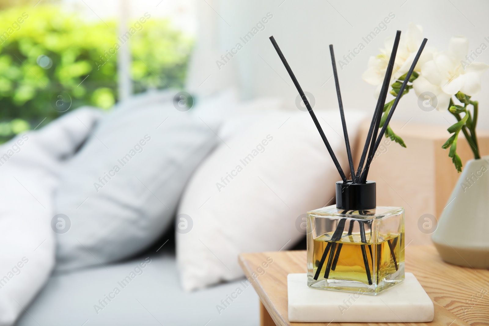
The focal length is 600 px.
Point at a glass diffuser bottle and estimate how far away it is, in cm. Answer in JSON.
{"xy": [356, 214], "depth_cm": 50.5}
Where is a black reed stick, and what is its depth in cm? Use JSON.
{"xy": [380, 105], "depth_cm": 51.4}
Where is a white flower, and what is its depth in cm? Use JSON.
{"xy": [401, 57], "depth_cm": 58.9}
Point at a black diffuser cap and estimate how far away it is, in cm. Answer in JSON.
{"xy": [355, 196], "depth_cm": 50.8}
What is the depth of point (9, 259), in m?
0.749
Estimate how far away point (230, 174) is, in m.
0.843
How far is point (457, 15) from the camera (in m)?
0.810
